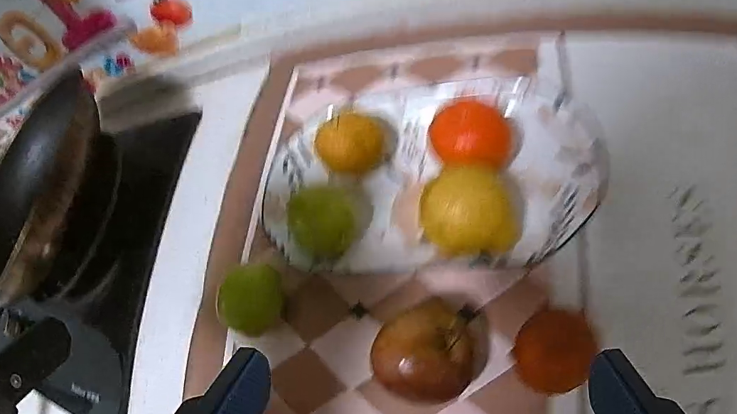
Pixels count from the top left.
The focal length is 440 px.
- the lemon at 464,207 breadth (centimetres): 6.2
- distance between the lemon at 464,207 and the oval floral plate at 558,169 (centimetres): 9.9
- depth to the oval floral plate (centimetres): 32.6
